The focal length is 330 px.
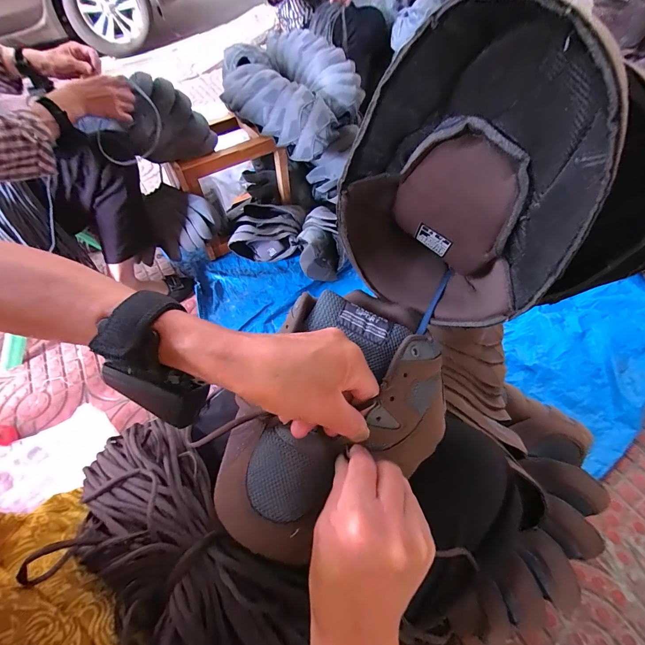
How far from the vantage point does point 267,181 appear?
1033 millimetres

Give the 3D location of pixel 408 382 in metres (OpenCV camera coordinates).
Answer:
(0.064, 0.045, 0.248)

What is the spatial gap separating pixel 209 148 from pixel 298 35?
408 mm

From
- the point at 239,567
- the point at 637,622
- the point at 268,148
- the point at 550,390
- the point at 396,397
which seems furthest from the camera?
the point at 268,148

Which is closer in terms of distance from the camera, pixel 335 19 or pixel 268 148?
pixel 268 148

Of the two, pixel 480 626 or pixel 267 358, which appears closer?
pixel 267 358

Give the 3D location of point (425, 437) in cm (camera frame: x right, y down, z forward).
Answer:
(8.3, 9.2, 26.7)

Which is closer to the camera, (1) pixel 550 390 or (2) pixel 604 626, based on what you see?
(2) pixel 604 626

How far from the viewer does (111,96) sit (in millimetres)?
663

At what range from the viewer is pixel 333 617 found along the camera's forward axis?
0.185 metres

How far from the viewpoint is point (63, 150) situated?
2.067ft

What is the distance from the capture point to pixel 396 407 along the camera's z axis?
24.6 cm

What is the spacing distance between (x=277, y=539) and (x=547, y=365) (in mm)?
832

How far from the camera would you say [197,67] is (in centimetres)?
205.3

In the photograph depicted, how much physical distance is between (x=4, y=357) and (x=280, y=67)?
1080 millimetres

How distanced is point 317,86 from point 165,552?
102.0 cm

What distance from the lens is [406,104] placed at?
19.0 cm

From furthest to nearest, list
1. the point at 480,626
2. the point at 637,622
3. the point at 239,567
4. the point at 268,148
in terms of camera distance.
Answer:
1. the point at 268,148
2. the point at 637,622
3. the point at 480,626
4. the point at 239,567

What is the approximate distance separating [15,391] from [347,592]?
1.033 meters

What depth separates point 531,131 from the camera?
165 millimetres

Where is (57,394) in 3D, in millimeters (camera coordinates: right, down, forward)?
(-666, 181, 841)

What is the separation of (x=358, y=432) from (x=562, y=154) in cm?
19.1

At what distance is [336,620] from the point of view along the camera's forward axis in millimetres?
184
